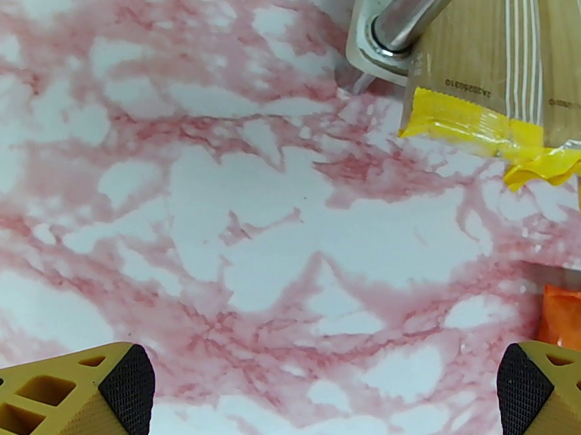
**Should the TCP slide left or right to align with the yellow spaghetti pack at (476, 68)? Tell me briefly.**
I'm going with right.

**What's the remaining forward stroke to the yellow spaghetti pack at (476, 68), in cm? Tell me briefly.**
Roughly 15.9 cm ahead of the tips.

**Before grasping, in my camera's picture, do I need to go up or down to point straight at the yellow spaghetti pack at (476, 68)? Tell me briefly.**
Go up to aim at the yellow spaghetti pack at (476, 68).

